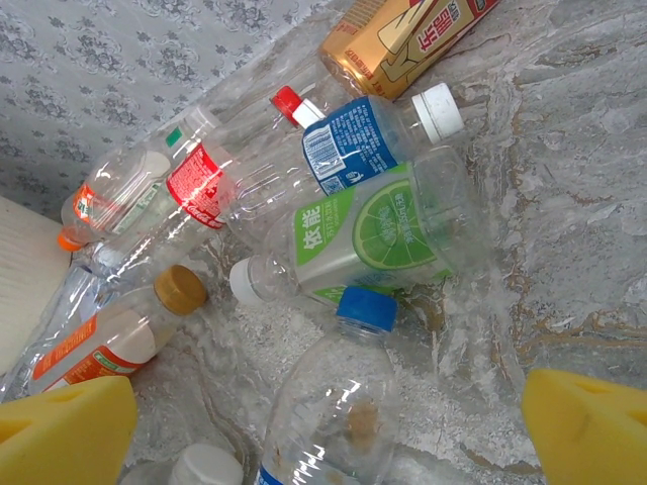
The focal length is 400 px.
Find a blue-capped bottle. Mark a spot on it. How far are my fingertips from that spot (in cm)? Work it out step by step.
Where the fingertips would meet: pixel (329, 392), depth ~ 9.3 cm
Blue-capped bottle: pixel (331, 433), depth ~ 17.9 cm
Ahead = object depth - fingertip depth = 17.9 - 9.3 = 8.6 cm
Right of the fingertips ~ 0.2 cm
Down from the fingertips ~ 5.2 cm
Total distance = sqrt(ahead**2 + right**2 + down**2) = sqrt(8.6**2 + 0.2**2 + 5.2**2) = 10.1 cm
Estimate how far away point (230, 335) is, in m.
0.305
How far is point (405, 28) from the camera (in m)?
0.251
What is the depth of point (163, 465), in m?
0.292
